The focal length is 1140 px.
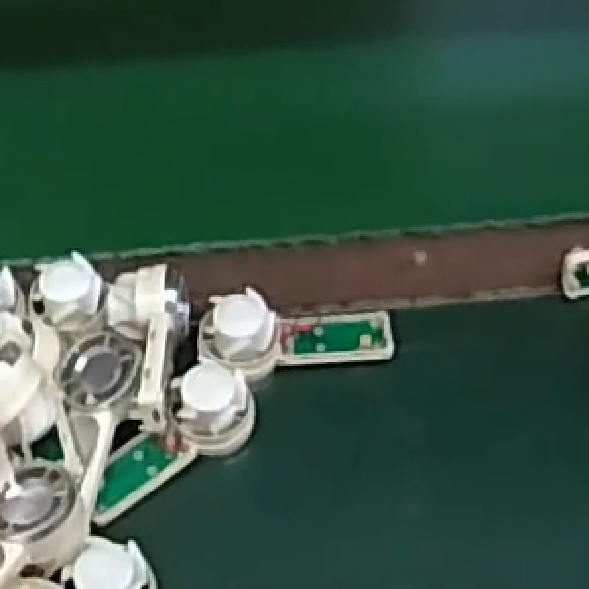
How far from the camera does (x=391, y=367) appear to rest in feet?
1.80

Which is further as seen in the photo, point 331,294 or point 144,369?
point 331,294

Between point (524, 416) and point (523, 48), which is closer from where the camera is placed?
point (524, 416)

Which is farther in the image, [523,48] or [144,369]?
[523,48]

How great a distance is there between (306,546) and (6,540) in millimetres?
153

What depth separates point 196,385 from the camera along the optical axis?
50.7cm

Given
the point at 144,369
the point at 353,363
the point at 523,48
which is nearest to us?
the point at 144,369

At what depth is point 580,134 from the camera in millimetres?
965

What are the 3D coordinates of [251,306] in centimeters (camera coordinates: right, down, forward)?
(-2.1, 0.6, 53.5)

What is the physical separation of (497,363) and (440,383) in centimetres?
2.9

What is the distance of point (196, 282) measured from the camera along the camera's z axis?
58.9 centimetres

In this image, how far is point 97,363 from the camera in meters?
0.52

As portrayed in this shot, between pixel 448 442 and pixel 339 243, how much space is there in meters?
0.13

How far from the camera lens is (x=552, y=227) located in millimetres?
630

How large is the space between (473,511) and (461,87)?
51.1 cm

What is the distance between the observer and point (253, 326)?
0.53 metres

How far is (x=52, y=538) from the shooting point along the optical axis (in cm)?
45.1

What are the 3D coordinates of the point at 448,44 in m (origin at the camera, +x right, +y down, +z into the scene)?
(0.124, -0.202, 0.944)

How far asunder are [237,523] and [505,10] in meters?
0.54

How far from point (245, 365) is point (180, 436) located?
0.05 meters

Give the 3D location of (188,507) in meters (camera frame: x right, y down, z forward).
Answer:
(-0.051, 0.102, 0.537)

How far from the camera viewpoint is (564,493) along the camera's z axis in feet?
1.70

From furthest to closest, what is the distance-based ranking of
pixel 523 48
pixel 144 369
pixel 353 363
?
pixel 523 48
pixel 353 363
pixel 144 369
